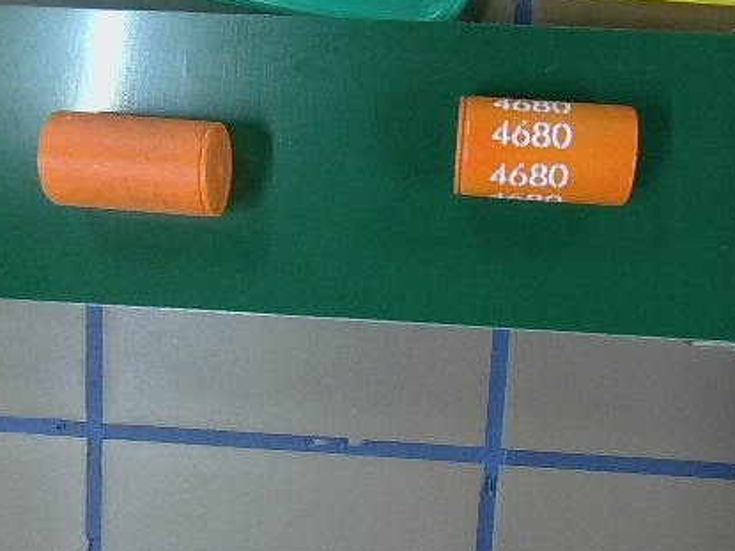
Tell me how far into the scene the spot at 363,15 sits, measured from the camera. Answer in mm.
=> 452 millimetres.
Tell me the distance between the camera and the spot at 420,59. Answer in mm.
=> 406 millimetres.
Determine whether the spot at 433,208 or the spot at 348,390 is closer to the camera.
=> The spot at 433,208.
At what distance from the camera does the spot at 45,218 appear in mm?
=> 432 millimetres.
